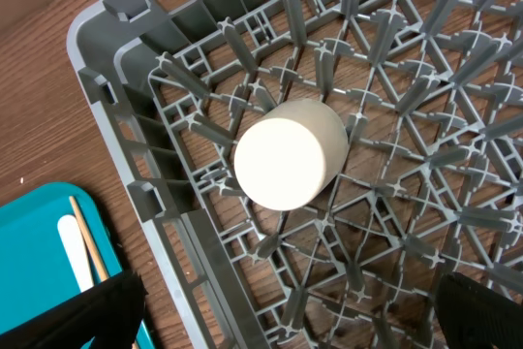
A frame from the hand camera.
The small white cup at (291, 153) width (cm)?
Probably around 5.5 centimeters.

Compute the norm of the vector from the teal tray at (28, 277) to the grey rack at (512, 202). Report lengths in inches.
Looks like 18.8 inches.

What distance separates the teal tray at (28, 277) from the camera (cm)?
Depth: 32.7 centimeters.

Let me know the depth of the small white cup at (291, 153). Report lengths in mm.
185 millimeters.

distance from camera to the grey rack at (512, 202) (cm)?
Roughly 26.8 centimeters from the viewpoint.

